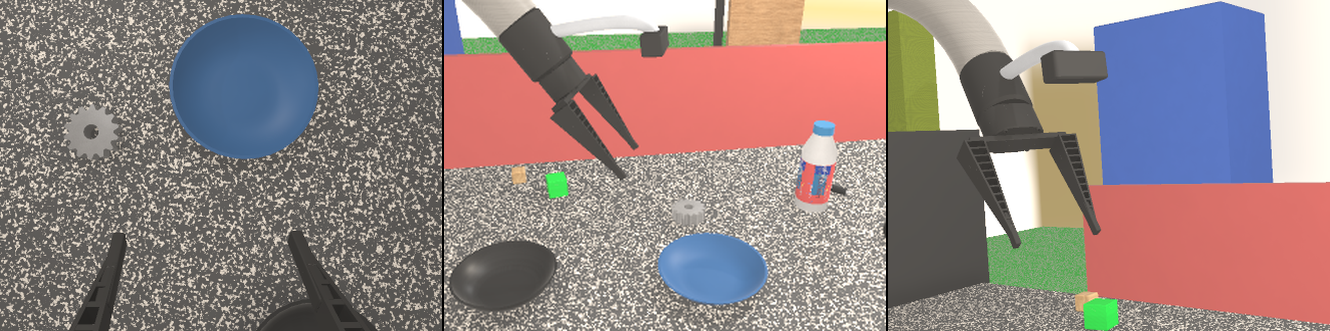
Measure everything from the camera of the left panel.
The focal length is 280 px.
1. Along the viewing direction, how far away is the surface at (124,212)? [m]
0.255 m
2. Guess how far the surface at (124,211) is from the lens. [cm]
25.5 cm
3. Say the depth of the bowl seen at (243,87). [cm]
26.8 cm
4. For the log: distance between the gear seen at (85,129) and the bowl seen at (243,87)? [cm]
15.5 cm
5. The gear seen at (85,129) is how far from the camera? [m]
0.237 m
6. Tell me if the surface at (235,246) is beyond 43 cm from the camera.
No
